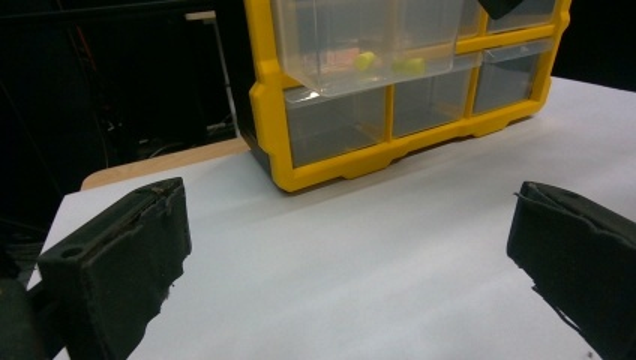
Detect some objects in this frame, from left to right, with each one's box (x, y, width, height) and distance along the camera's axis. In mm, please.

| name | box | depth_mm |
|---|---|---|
| yellow drawer organizer | [244, 0, 326, 192] | 230 |
| small yellow-green object | [354, 51, 22, 19] | 229 |
| small yellow-green object | [392, 58, 34, 17] | 242 |

